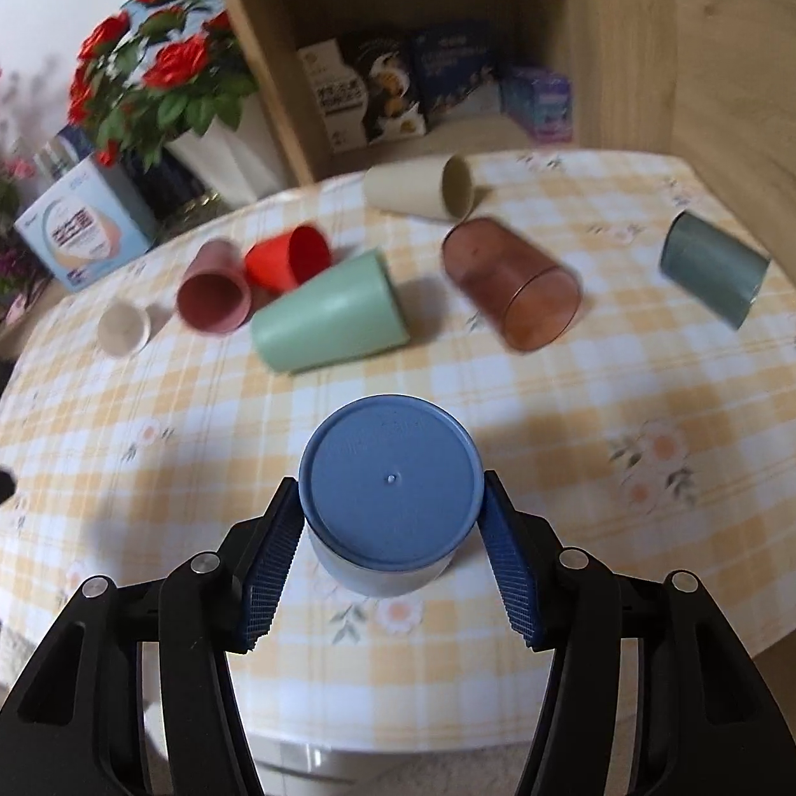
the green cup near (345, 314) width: 6.1 cm.
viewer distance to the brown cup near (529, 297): 22.9 cm.
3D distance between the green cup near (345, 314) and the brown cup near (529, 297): 11.8 cm.
